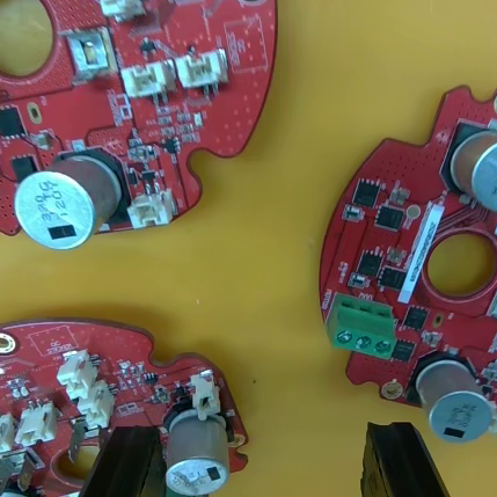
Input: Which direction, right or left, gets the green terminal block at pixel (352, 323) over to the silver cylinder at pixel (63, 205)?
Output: Left
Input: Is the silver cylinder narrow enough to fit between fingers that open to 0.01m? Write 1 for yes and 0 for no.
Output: 0
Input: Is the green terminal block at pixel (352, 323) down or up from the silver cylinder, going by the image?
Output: Down
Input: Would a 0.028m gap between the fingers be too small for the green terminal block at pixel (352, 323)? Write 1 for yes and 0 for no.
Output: 0
